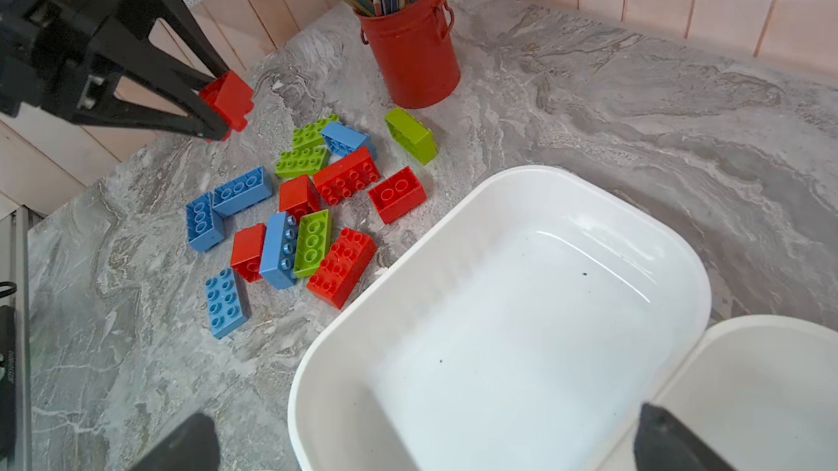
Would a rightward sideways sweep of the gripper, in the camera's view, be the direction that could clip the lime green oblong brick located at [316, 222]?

no

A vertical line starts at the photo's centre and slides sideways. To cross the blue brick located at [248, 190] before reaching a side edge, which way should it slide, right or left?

left

